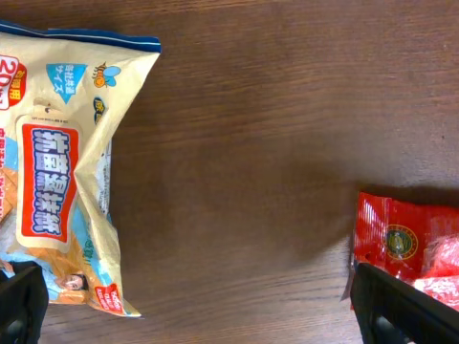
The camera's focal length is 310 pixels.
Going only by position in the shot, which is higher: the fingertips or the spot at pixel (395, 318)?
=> The fingertips.
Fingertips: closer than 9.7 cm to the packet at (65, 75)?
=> No.
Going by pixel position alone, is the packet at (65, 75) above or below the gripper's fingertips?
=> Above.
